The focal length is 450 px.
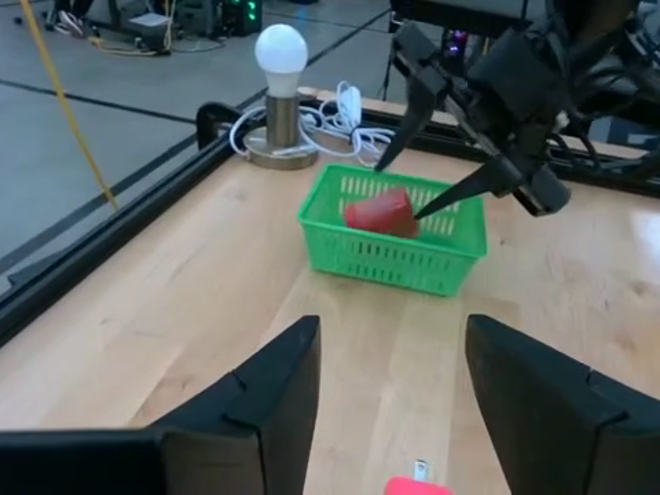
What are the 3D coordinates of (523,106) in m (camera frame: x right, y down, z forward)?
(0.130, -0.095, 0.294)

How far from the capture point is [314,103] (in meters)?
0.67

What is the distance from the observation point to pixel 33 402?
0.28 m

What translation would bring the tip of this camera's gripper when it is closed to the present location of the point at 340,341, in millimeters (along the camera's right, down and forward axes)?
(-7, 50, 222)

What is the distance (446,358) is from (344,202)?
0.20 meters

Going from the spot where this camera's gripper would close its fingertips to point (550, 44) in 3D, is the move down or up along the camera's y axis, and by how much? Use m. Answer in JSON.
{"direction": "up", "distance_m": 0.160}

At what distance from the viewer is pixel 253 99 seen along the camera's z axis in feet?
9.98

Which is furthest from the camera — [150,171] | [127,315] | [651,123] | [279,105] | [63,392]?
[150,171]

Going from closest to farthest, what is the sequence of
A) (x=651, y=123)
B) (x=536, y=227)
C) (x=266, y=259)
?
1. (x=266, y=259)
2. (x=536, y=227)
3. (x=651, y=123)

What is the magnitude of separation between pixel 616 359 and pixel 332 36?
4.65 m

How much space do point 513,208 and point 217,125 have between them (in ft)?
1.29

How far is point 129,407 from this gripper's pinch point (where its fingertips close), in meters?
0.23

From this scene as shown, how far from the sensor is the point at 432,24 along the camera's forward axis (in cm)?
100.6

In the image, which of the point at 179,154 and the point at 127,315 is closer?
the point at 127,315

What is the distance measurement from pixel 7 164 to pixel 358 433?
96.13 inches

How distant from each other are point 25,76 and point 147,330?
3544mm

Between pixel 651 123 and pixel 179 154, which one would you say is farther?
pixel 179 154

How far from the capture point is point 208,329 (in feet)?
1.09

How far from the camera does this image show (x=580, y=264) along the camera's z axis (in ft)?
1.41

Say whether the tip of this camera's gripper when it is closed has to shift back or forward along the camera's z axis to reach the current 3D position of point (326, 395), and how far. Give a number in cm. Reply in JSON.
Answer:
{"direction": "forward", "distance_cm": 18.5}

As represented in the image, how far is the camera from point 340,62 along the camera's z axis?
12.244 feet

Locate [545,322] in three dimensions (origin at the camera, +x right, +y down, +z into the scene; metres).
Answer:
(0.179, 0.062, 0.361)

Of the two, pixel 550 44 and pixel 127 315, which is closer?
pixel 550 44

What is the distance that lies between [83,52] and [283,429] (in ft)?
14.01

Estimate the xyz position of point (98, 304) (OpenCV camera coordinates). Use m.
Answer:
(-0.175, 0.043, 0.344)

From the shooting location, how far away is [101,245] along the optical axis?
38.2 cm

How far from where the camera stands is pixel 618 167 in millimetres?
564
